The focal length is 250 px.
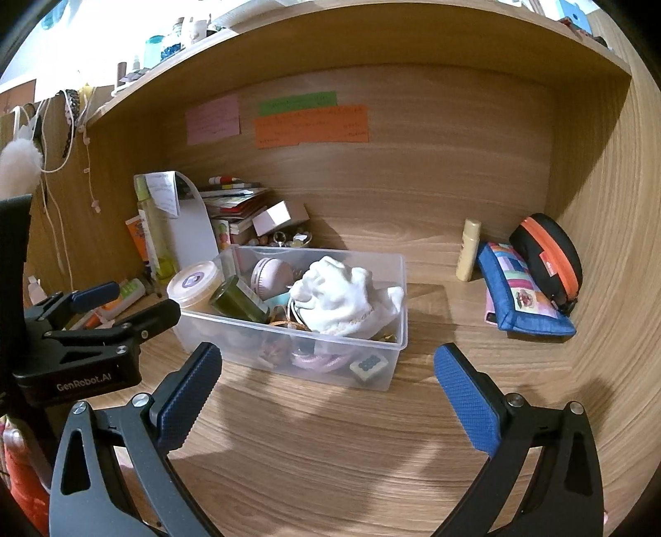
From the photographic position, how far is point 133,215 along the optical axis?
41.6 centimetres

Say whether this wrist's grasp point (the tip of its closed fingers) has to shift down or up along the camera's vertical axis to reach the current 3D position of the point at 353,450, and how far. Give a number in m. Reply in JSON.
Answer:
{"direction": "down", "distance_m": 0.113}

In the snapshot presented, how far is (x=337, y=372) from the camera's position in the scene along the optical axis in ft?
0.748

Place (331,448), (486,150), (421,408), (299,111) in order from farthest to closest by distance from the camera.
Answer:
(299,111) > (486,150) > (421,408) > (331,448)

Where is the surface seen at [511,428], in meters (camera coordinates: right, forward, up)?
(0.055, 0.050, -0.045)

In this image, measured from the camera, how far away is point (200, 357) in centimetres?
8.9

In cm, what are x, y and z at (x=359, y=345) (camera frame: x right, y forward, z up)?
(2.6, 19.5, -5.5)

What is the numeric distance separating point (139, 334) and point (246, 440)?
0.145 metres

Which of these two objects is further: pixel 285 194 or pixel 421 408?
pixel 285 194

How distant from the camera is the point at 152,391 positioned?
0.746ft

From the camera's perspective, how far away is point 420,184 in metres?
0.373

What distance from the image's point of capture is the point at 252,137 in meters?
0.411

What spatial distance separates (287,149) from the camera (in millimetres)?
407

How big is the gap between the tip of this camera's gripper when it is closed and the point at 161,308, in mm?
108

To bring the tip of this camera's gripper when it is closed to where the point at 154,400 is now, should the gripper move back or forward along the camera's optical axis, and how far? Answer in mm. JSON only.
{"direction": "back", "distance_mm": 67}

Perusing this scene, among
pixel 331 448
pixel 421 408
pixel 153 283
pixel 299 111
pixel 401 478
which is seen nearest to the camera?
pixel 401 478

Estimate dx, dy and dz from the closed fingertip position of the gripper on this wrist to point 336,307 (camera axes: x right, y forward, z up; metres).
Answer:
(0.007, 0.082, 0.010)

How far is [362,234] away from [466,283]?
20.0 centimetres

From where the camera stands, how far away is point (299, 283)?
0.789 ft

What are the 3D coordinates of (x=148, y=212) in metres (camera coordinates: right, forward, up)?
(-0.320, 0.365, 0.113)

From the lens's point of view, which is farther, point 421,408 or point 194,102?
point 194,102

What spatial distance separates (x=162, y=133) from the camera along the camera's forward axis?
443mm

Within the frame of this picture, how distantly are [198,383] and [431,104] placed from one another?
425 mm

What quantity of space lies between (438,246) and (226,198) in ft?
1.215

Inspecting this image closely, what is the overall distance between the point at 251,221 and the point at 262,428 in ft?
1.077

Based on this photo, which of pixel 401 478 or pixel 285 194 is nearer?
pixel 401 478

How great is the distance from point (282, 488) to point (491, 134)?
50.4 cm
